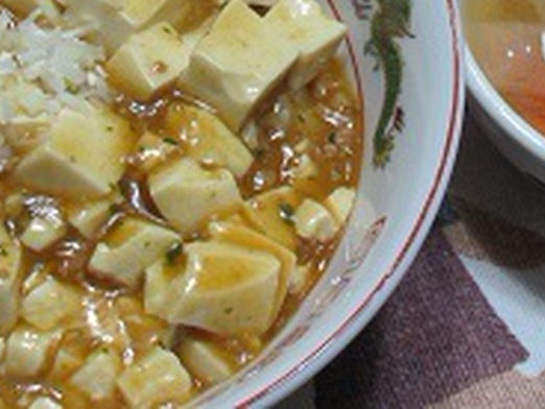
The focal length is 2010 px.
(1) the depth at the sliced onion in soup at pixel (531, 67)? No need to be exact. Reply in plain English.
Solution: The depth is 51 cm.
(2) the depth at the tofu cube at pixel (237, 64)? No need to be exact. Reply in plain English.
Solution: The depth is 47 cm.
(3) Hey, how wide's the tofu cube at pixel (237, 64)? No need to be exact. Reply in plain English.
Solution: About 2 cm, judging by the image.
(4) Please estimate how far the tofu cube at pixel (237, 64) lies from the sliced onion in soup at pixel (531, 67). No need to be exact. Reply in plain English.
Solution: Approximately 8 cm.
